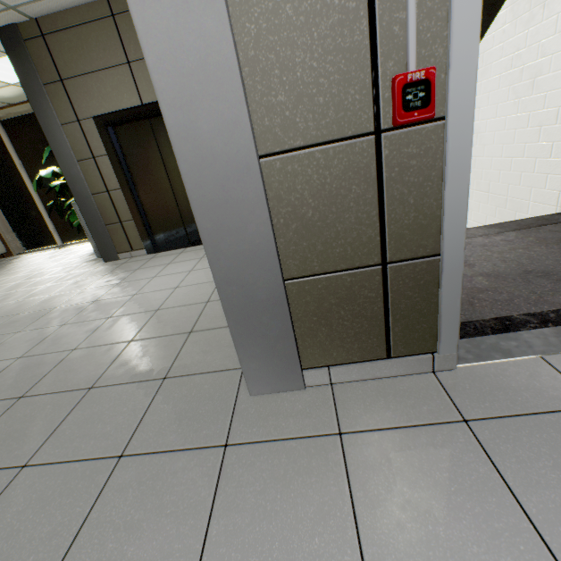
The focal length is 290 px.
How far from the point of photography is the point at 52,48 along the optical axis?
3.83 meters

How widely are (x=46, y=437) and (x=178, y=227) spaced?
382 centimetres

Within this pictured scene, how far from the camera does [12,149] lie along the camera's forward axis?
22.9 ft

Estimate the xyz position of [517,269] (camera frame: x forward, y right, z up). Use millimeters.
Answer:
(2140, 1774, 83)

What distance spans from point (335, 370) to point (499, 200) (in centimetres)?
421

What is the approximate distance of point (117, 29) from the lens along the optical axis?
3.73m

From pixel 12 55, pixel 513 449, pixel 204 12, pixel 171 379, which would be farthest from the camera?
pixel 12 55

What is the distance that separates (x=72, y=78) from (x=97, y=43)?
590mm

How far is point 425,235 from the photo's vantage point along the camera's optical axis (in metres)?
1.15

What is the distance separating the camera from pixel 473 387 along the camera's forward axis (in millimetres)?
1282

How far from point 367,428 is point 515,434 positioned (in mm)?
531

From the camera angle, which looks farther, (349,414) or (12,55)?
(12,55)

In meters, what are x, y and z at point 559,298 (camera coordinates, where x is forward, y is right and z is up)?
(1.73, 1.69, -0.11)

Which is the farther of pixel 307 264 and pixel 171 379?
pixel 171 379

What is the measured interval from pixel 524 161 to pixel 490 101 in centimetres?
108

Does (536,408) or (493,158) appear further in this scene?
(493,158)

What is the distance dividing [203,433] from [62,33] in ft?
17.3

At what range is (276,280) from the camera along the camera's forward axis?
1220 millimetres

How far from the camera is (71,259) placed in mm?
5897

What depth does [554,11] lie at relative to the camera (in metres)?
2.88

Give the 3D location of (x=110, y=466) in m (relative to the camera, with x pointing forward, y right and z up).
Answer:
(1.27, -0.76, -0.83)

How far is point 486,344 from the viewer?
1.51 m

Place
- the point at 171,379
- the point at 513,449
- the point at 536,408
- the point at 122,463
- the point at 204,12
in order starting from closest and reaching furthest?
the point at 204,12 → the point at 513,449 → the point at 536,408 → the point at 122,463 → the point at 171,379
